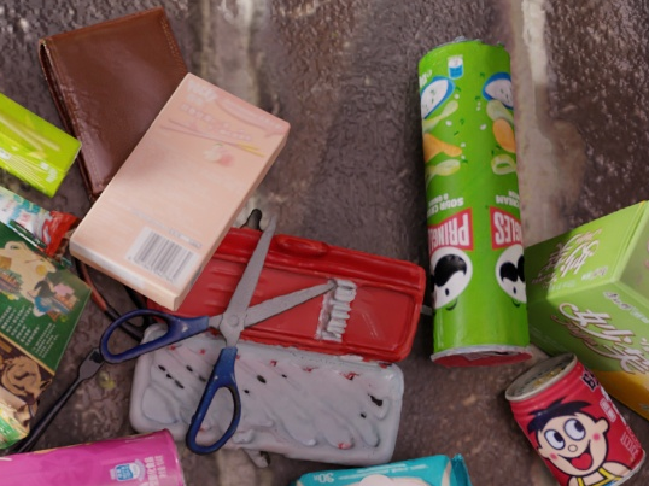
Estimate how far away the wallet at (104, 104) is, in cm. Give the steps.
Opposite edges: (41, 40), (99, 194)
True size parallel to the image plane ≈ 11.9 cm
Size in the image = √((99 - 41)² + (194 - 40)²) = 165 px
Focal length ≈ 1110 px
Distance from the camera = focal length × true size / size in the image = 1110 × 11.9 / 165 = 80.1 cm
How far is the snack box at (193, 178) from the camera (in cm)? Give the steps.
Opposite edges: (238, 97), (119, 282)
True size parallel to the image plane ≈ 14.9 cm
Size in the image = √((238 - 119)² + (282 - 97)²) = 220 px
Distance from the camera = focal length × true size / size in the image = 1110 × 14.9 / 220 = 75.2 cm
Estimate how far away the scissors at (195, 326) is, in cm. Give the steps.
Opposite edges: (185, 443), (353, 284)
True size parallel to the image plane ≈ 15.8 cm
Size in the image = √((353 - 185)² + (443 - 284)²) = 231 px
Distance from the camera = focal length × true size / size in the image = 1110 × 15.8 / 231 = 75.9 cm
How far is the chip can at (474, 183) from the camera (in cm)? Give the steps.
Opposite edges: (465, 40), (482, 365)
True size parallel to the image plane ≈ 24.0 cm
Size in the image = √((482 - 465)² + (365 - 40)²) = 325 px
Distance from the camera = focal length × true size / size in the image = 1110 × 24.0 / 325 = 82.0 cm
